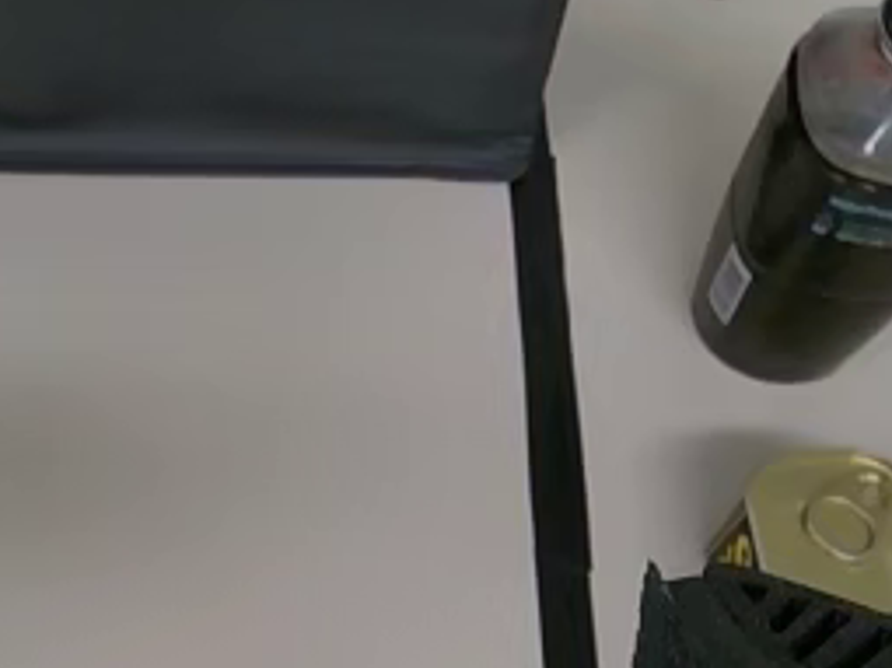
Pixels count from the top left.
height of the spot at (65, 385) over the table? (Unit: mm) 0
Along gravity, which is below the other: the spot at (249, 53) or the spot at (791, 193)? spot at (249, 53)
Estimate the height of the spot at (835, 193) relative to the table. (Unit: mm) 108
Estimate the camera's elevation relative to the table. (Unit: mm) 436
